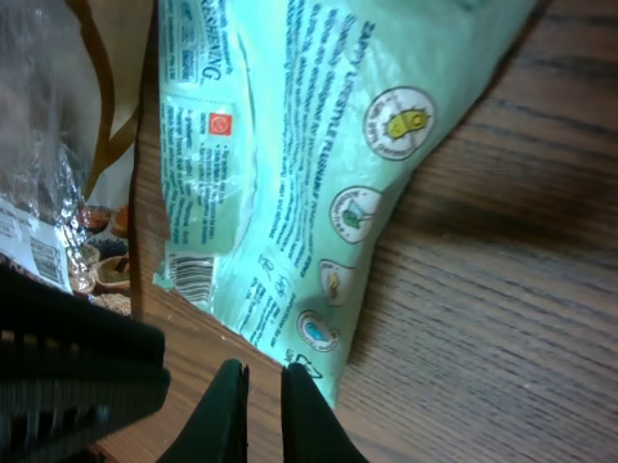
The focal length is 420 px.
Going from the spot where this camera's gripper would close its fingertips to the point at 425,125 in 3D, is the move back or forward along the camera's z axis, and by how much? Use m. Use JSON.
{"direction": "back", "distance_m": 0.022}

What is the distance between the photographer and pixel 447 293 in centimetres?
11.6

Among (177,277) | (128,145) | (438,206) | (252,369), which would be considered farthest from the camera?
(252,369)

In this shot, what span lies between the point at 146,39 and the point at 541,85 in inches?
4.55

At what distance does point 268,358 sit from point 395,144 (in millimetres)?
116

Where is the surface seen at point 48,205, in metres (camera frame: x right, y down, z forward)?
(-0.104, -0.011, 0.158)

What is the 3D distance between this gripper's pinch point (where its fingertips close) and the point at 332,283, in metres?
0.026

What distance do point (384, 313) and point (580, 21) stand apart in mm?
84

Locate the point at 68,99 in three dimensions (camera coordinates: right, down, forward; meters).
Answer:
(-0.084, -0.046, 0.139)

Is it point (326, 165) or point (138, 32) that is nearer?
point (326, 165)

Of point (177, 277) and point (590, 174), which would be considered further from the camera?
point (177, 277)

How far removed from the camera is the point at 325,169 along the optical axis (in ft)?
0.268

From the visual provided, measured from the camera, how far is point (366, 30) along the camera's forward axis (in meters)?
0.067

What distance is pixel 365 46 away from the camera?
68mm

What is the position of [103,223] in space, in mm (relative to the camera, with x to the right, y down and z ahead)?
(-83, -3, 162)

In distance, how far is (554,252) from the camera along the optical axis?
0.099 m

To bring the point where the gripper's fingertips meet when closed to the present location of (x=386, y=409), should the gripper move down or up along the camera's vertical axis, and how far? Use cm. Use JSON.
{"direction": "down", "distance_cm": 2.6}

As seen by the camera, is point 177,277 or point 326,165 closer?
point 326,165

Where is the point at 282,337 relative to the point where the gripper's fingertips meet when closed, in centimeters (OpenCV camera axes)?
(0.1, -0.5, 2.1)

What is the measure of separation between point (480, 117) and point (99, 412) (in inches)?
4.32

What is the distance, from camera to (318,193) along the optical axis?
0.086m

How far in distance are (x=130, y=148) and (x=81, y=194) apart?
0.026m

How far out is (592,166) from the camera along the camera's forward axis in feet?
0.291

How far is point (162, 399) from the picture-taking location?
10.1cm

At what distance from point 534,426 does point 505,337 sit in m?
0.028

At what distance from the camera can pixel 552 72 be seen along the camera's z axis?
86mm

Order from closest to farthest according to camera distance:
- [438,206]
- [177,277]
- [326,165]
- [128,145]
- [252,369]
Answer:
[326,165]
[438,206]
[177,277]
[128,145]
[252,369]
